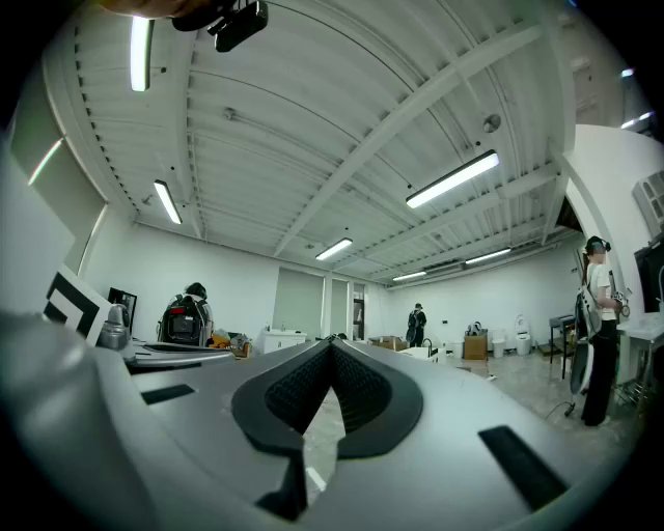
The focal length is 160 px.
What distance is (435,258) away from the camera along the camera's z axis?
12.879ft

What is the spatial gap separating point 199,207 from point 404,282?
21.250 feet

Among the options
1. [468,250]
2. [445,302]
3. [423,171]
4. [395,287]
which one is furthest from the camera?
[395,287]

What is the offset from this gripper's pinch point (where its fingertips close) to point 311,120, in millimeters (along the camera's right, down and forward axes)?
(-179, -1448, 1091)

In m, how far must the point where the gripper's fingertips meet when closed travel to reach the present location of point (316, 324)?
4.819

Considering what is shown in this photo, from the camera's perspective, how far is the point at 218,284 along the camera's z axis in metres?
3.298

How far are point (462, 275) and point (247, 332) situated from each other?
6.443m

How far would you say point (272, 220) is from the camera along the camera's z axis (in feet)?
9.353

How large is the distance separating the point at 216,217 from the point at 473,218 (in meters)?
5.090

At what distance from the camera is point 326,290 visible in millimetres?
4967

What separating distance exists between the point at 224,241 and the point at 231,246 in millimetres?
224

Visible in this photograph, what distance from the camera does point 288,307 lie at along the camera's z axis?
13.732ft

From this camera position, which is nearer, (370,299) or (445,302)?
(445,302)

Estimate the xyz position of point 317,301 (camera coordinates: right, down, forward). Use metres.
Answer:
(-0.405, 1.177, 4.783)

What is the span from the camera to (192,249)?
310.3 centimetres

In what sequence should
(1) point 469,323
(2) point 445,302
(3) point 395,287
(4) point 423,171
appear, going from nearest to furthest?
(4) point 423,171, (1) point 469,323, (2) point 445,302, (3) point 395,287

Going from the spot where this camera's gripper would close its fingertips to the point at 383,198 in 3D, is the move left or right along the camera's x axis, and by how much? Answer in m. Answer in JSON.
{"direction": "right", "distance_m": 0.801}

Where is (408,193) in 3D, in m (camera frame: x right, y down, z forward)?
(1.131, -1.031, 2.033)

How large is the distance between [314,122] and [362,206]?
145.3 centimetres

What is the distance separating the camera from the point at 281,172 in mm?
1824

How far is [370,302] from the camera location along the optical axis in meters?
5.893

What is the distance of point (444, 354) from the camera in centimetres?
242.9

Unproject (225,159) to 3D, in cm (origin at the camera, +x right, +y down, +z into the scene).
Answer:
(-133.7, -133.0, 153.6)

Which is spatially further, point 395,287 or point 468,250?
point 395,287

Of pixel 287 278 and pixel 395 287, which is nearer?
pixel 287 278

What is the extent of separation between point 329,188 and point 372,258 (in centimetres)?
303.0

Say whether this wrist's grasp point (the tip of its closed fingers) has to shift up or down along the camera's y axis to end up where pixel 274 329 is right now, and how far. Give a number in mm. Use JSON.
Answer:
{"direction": "down", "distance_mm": 1673}
